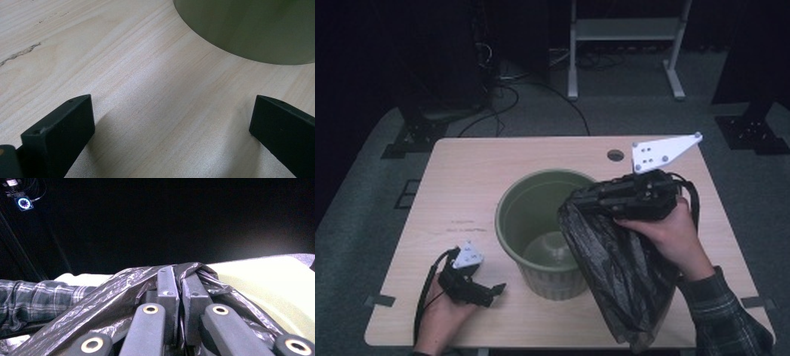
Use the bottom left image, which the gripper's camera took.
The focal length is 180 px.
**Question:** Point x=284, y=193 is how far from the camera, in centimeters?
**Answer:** ~112.1 centimeters

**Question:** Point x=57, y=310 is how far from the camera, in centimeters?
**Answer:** ~43.3 centimeters

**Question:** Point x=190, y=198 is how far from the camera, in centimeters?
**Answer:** ~109.8 centimeters

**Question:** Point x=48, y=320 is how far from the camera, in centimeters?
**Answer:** ~44.3 centimeters

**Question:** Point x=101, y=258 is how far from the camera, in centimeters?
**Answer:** ~131.1 centimeters

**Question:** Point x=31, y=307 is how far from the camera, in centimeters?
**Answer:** ~42.4 centimeters

